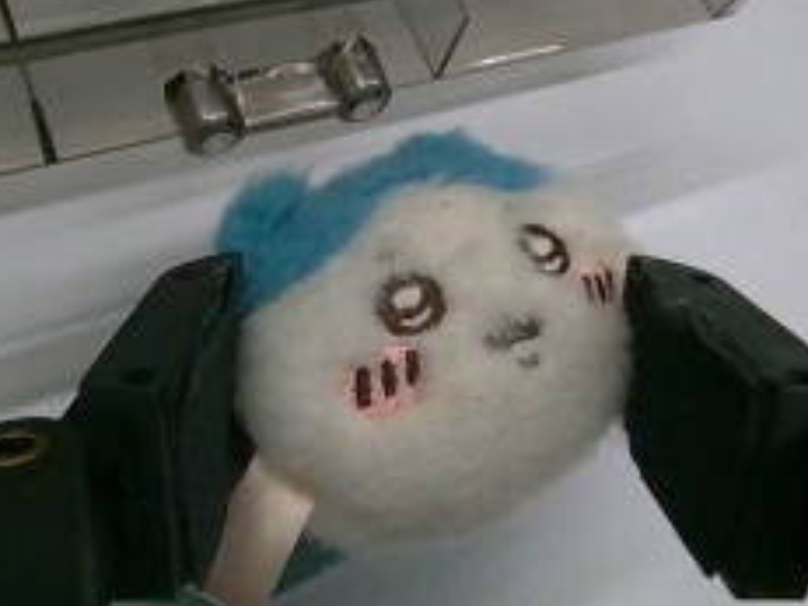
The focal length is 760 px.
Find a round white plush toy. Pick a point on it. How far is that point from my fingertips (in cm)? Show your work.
Where the fingertips would meet: at (454, 352), depth: about 11.2 cm
Round white plush toy: at (431, 334), depth: about 7.9 cm
Forward = object depth - fingertip depth = 7.9 - 11.2 = -3.3 cm
Right of the fingertips: about -0.5 cm
Down from the fingertips: about -0.4 cm
Total distance = sqrt(forward^2 + right^2 + down^2) = sqrt((-3.3)^2 + (-0.5)^2 + (-0.4)^2) = 3.4 cm
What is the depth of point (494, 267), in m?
0.082
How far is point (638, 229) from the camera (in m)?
0.179
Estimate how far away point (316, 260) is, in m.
0.082
